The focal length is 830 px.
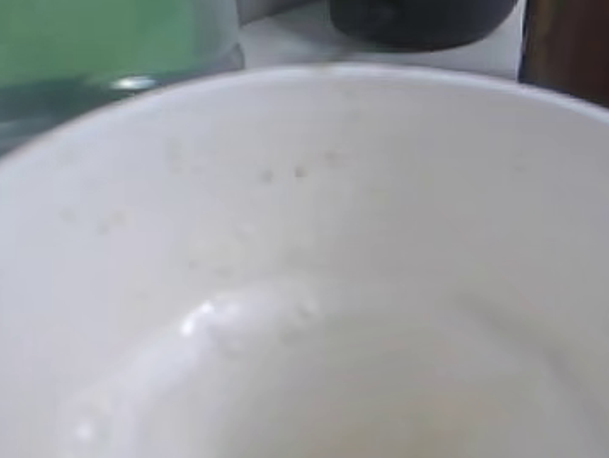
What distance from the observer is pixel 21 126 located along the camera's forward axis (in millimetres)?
125

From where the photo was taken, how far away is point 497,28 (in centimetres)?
39.2

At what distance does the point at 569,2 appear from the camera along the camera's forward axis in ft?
0.642

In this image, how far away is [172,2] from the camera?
0.128m

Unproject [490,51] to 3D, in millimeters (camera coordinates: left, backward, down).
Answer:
(-82, -371, -78)

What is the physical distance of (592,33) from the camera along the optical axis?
0.185 meters

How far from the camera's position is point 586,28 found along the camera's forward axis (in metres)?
0.187

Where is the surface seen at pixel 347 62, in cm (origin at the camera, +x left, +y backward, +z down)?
(-1.9, -36.7, -7.3)

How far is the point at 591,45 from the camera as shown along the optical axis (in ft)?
0.610

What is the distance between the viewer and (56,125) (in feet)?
0.412

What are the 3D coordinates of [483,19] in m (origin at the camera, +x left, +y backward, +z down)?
(-0.079, -0.369, -0.092)

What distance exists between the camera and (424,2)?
1.165ft
